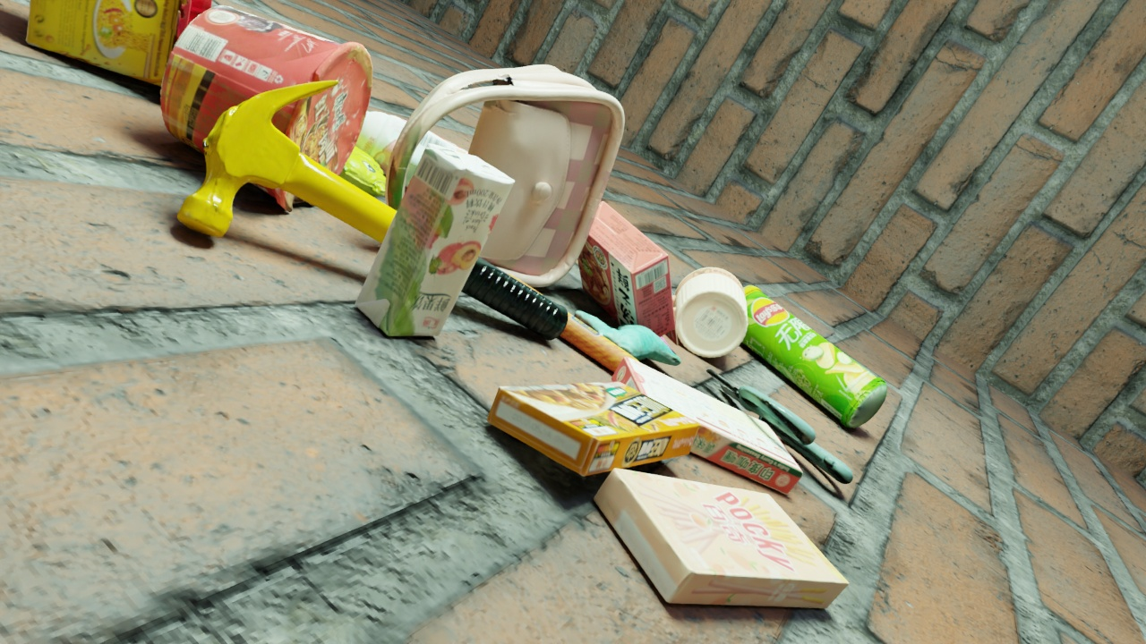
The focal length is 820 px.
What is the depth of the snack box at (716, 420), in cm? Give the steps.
Endpoints: (612, 378), (801, 470)
Actual size ≈ 17.1 cm
Apparent size = √((801 - 612)² + (470 - 378)²) = 210 px
Depth = focal length × actual size / apparent size = 820 × 17.1 / 210 = 66.8 cm
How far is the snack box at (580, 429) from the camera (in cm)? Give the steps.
Endpoints: (504, 431), (696, 422)
Actual size ≈ 12.6 cm
Apparent size = √((696 - 504)² + (431 - 422)²) = 192 px
Depth = focal length × actual size / apparent size = 820 × 12.6 / 192 = 53.8 cm
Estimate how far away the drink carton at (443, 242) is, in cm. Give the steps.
Endpoints: (473, 154), (388, 336)
Actual size ≈ 13.1 cm
Apparent size = √((473 - 388)² + (336 - 154)²) = 201 px
Depth = focal length × actual size / apparent size = 820 × 13.1 / 201 = 53.4 cm
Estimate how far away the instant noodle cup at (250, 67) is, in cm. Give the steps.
Endpoints: (167, 64), (364, 120)
Actual size ≈ 15.6 cm
Apparent size = √((364 - 167)² + (120 - 64)²) = 205 px
Depth = focal length × actual size / apparent size = 820 × 15.6 / 205 = 62.4 cm
